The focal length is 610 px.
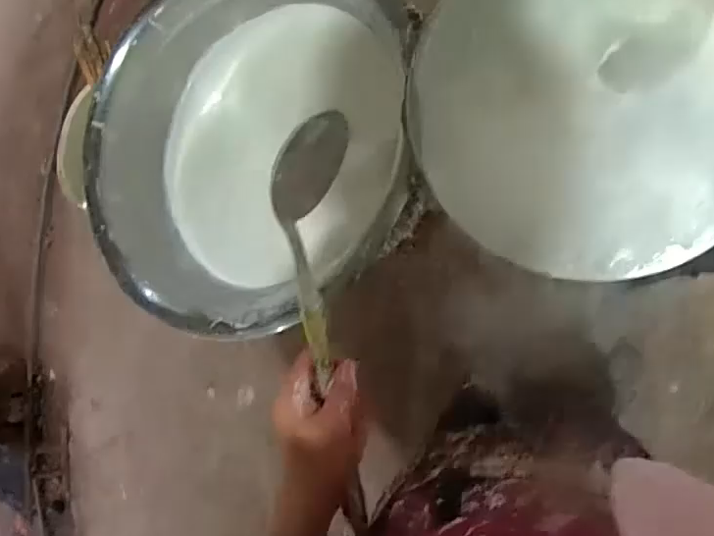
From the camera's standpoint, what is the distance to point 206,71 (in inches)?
38.20

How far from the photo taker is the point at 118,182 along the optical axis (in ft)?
2.93

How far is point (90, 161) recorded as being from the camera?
881 mm

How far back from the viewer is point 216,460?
177.5 cm

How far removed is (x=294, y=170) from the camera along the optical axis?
0.47 metres

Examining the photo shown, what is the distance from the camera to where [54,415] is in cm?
204.4

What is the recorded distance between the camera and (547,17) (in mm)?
550

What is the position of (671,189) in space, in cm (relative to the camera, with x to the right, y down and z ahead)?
(28.9, -7.9, 50.8)

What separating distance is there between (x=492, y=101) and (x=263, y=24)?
0.51m

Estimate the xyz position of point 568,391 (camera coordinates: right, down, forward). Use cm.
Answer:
(44.4, 26.4, 121.0)

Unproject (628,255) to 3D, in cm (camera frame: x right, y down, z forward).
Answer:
(25.4, -1.4, 52.9)

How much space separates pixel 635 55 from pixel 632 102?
5.0 centimetres

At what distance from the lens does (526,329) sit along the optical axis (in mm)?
1279

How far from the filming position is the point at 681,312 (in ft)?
3.82
